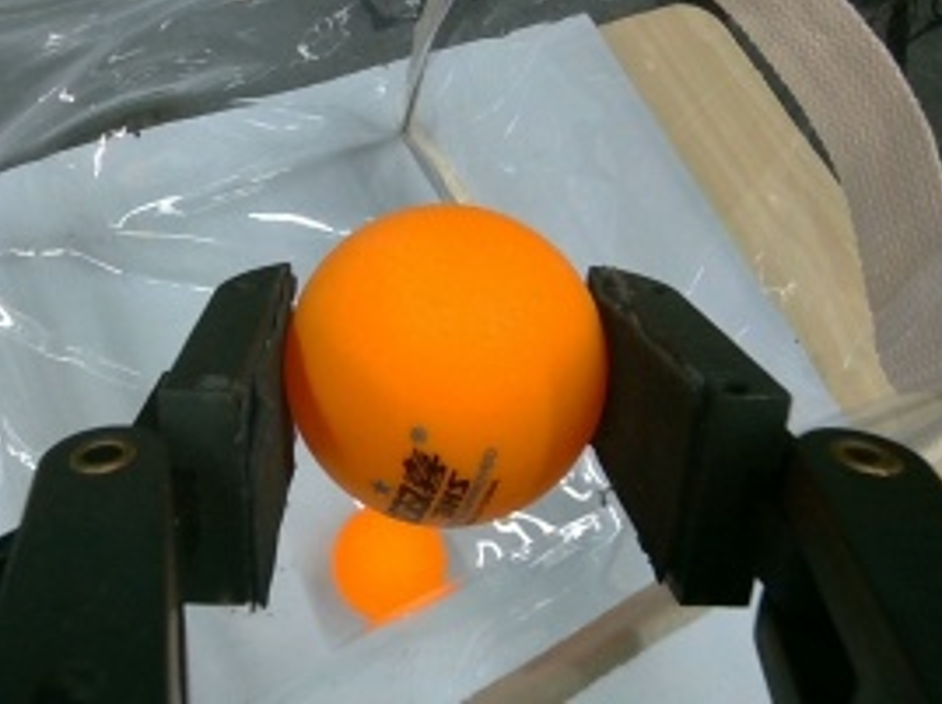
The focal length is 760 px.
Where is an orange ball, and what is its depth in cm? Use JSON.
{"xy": [446, 337], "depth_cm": 7.9}
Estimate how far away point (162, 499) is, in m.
0.063
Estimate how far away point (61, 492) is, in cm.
6.3
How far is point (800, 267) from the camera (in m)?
0.389
